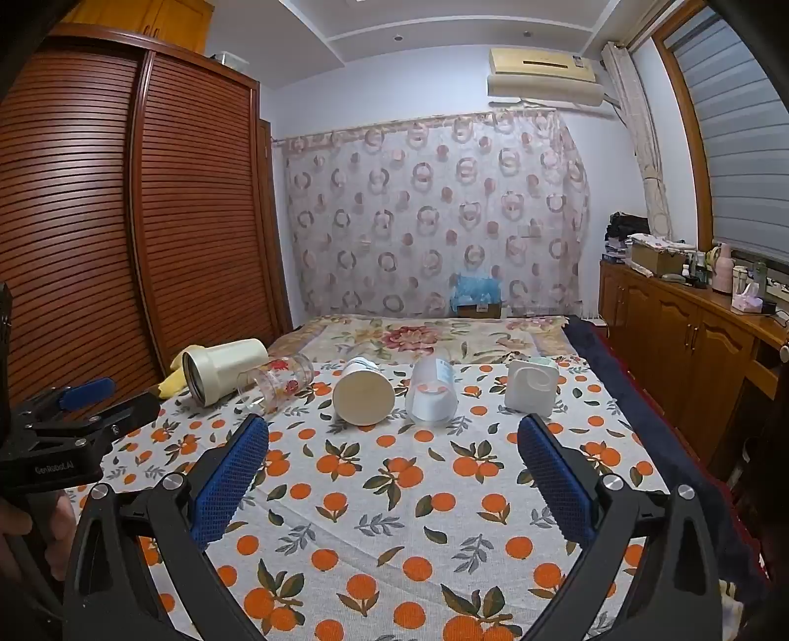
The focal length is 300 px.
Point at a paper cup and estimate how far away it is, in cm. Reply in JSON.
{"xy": [363, 397], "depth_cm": 33.8}
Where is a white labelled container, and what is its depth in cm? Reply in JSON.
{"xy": [532, 379], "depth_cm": 32.2}
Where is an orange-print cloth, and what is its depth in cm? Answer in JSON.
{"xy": [390, 530], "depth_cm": 20.3}
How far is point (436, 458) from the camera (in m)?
0.28
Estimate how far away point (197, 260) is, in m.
0.96
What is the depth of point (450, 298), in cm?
222.3
